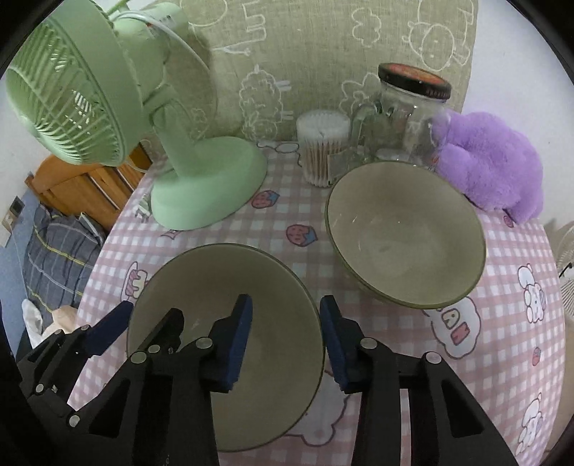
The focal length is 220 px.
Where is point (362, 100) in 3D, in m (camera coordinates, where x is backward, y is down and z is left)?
(-0.232, -0.191, -0.102)

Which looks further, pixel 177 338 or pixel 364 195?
pixel 364 195

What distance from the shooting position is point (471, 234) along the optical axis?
0.12m

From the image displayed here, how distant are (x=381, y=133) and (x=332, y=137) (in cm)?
4.8

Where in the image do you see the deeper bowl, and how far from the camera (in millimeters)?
[405, 244], 170 millimeters

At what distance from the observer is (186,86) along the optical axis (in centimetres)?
24.1

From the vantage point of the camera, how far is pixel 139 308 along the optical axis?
0.12 m

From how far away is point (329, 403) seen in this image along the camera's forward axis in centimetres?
13.6

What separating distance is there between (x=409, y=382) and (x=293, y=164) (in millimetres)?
268

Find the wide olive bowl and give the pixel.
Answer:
(277,340)

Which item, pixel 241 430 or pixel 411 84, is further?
pixel 411 84

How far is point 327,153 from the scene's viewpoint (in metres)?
0.21

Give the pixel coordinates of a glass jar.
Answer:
(413, 118)

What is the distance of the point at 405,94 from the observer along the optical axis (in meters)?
0.13

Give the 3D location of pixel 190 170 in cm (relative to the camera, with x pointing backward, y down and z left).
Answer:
(-25.1, -9.5, 12.0)

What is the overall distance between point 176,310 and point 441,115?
27.1cm

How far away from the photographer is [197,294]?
0.473 feet

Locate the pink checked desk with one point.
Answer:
(502, 358)

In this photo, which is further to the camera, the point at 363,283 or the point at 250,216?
the point at 250,216

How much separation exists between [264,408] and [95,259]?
807 millimetres

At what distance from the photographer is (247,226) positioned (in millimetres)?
232

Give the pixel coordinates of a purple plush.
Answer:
[495,172]
